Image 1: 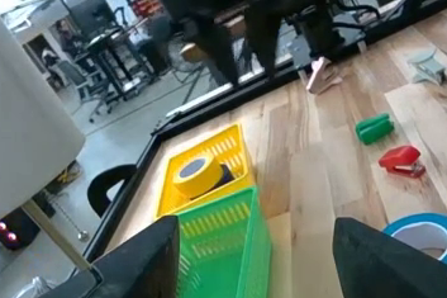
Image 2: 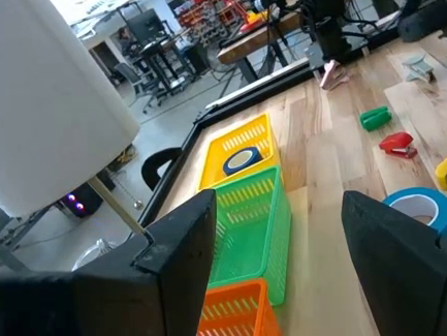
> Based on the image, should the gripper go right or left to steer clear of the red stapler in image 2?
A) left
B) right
A) left
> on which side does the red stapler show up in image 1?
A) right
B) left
A) right
